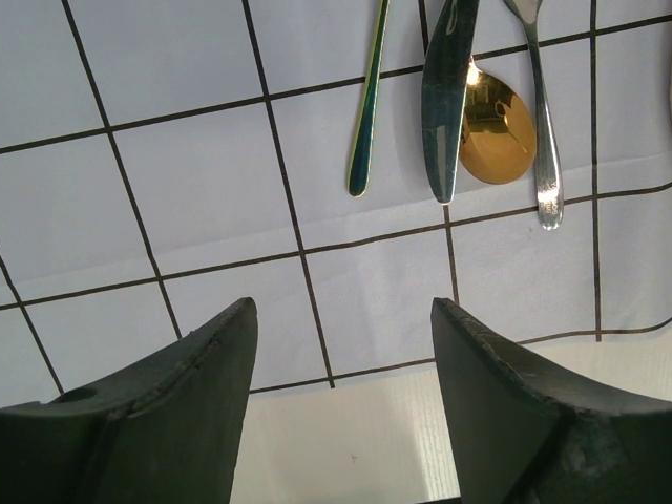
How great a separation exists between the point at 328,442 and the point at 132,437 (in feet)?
0.832

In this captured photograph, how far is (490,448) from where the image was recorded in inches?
3.41

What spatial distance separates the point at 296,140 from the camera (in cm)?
23.3

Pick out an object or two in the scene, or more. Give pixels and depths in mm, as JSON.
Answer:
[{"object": "knife", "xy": [447, 105], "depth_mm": 214}, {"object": "cloth", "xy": [206, 189], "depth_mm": 241}]

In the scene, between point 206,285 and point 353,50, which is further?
point 206,285

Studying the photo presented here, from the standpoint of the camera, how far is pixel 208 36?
0.217m

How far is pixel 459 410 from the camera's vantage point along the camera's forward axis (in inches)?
4.30

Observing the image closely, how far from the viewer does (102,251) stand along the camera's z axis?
252mm

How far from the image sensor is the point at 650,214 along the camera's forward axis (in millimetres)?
246

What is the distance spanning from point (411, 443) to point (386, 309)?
0.331 ft

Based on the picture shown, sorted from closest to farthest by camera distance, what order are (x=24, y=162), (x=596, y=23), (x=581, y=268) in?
(x=596, y=23)
(x=24, y=162)
(x=581, y=268)

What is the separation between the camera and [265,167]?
0.778ft

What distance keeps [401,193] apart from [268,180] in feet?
0.234

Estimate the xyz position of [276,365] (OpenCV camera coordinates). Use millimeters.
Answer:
(-36, 70, 276)

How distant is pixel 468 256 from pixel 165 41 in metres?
0.192

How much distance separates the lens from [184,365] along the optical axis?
0.090 m

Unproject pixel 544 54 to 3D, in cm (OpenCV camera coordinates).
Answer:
(10.3, -9.8, 22.0)

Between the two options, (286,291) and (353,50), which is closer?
(353,50)
